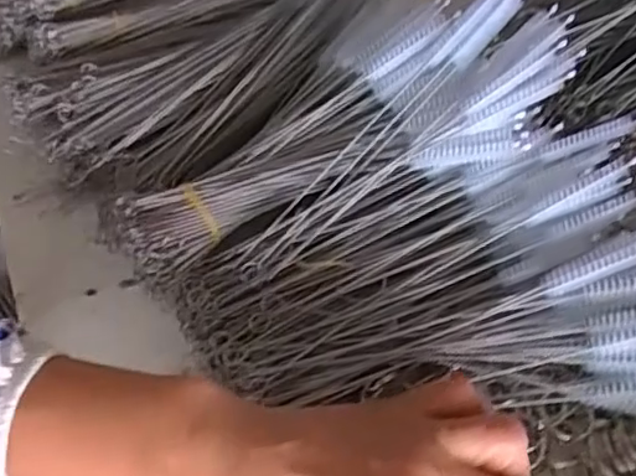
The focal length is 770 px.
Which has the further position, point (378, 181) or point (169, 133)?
point (169, 133)

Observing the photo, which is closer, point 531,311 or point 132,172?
point 531,311

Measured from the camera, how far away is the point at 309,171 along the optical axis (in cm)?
38.4

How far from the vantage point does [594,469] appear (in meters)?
0.333

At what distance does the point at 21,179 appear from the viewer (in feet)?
1.410

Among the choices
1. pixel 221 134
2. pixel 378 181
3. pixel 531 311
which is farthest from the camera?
pixel 221 134

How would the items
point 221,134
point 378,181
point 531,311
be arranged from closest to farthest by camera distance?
1. point 531,311
2. point 378,181
3. point 221,134

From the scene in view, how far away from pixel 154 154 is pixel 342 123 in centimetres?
10.7

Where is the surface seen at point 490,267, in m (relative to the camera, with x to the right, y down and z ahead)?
(0.081, 0.014, 0.367)

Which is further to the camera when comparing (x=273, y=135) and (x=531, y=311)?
(x=273, y=135)

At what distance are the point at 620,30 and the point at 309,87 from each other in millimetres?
188

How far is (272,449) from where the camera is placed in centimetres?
26.5

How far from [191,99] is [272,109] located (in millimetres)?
52

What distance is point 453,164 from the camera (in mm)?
386

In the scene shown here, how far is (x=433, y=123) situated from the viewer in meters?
0.379

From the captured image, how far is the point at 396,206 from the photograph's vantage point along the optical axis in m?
0.387

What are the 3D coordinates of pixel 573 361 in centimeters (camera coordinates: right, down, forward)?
(11.1, 5.4, 33.9)

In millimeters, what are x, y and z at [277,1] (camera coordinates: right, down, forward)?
(-26, -148, 484)

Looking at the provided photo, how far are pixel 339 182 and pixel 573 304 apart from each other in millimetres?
123

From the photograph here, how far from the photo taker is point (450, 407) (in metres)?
0.288

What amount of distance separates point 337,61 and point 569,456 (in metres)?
0.225

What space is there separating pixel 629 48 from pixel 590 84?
0.030 meters

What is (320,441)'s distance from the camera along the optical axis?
0.272 m
